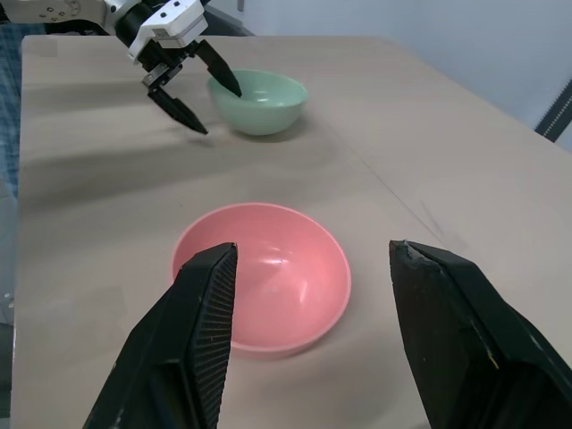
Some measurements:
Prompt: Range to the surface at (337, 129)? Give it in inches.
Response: Depth: 20.3 inches.

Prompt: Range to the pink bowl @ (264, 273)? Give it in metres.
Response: It's roughly 0.310 metres from the lens.

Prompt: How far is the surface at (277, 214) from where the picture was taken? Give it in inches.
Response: Around 12.0 inches.

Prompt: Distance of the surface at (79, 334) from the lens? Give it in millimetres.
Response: I'd say 256 millimetres.

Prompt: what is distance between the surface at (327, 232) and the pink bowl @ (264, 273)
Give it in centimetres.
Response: ~6.7 centimetres

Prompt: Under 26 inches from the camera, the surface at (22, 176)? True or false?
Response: True.

